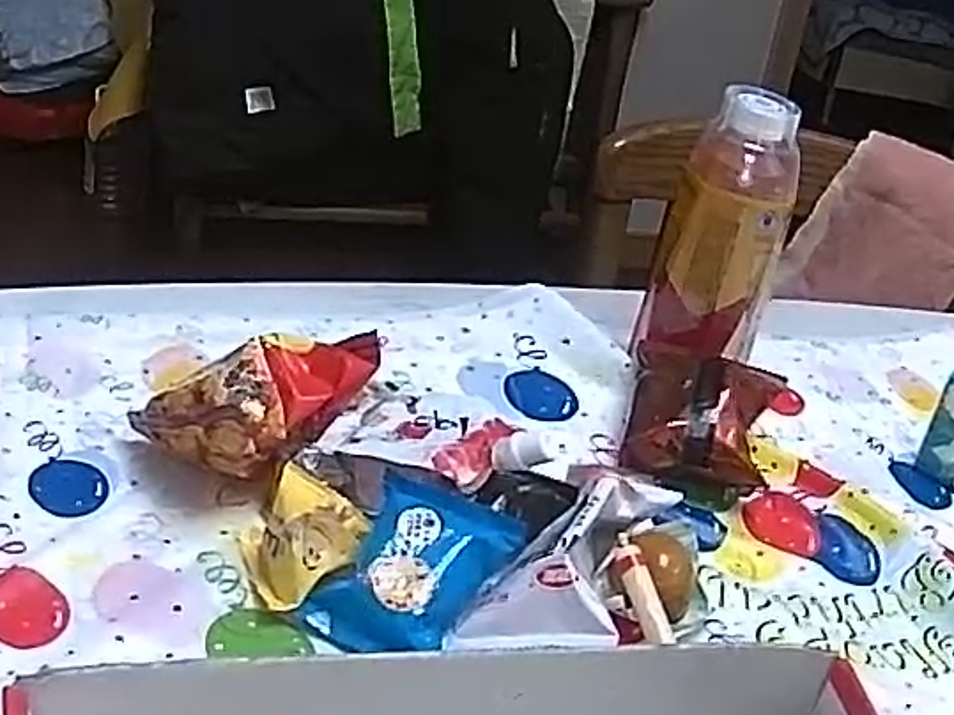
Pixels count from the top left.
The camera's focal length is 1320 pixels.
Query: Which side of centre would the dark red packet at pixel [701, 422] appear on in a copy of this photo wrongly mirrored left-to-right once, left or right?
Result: left
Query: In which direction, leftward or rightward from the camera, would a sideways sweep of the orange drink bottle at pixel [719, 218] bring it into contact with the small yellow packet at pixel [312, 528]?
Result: leftward
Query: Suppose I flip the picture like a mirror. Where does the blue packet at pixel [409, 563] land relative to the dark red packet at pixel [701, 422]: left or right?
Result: right
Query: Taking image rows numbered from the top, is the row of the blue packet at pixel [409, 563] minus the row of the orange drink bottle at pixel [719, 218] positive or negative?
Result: positive
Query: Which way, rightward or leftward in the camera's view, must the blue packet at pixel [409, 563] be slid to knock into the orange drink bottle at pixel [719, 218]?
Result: rightward
